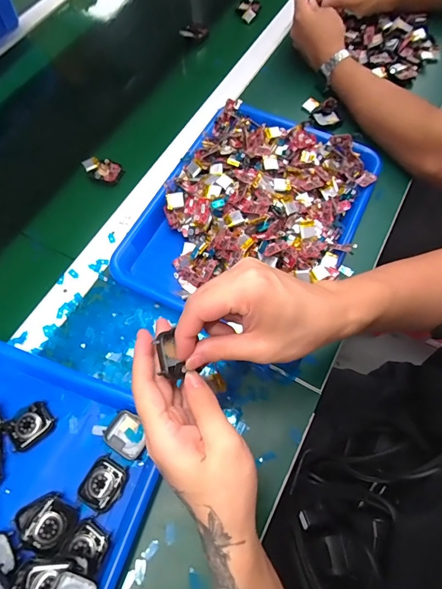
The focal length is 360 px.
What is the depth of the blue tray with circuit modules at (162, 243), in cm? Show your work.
Edge pixels: (110, 274), (379, 158)
Actual size ≈ 37.2 cm
Size in the image = √((379 − 110)² + (274 − 158)²) = 293 px
Depth = focal length × actual size / size in the image = 360 × 37.2 / 293 = 45.7 cm
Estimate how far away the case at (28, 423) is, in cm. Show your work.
Edge pixels: (10, 440), (51, 413)
Actual size ≈ 5.1 cm
Size in the image = √((51 − 10)² + (440 − 413)²) = 49 px
Depth = focal length × actual size / size in the image = 360 × 5.1 / 49 = 37.5 cm
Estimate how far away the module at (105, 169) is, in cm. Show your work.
Edge pixels: (81, 162), (122, 176)
Actual size ≈ 6.1 cm
Size in the image = √((122 − 81)² + (176 − 162)²) = 43 px
Depth = focal length × actual size / size in the image = 360 × 6.1 / 43 = 51.1 cm
